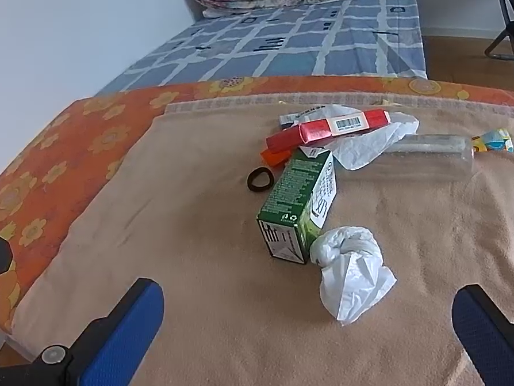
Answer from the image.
With the gripper camera fixed, should the knotted white plastic bag near (350,269) be shifted right or left to centre it horizontally?
Left.
Is the knotted white plastic bag near (350,269) small enough across to fit between gripper fingers set to 0.046 metres? Return a boolean.
False
Considering only the image's vertical axis, to reach the knotted white plastic bag near (350,269), which way does the red box near (341,125) need to move?
Down.
Measured from the camera's view, what's the offset of the red box near (341,125) from the green carton near (301,205) in left/right, up/down and forward/back?
0.045 metres right, 0.085 metres up, 0.073 metres forward.
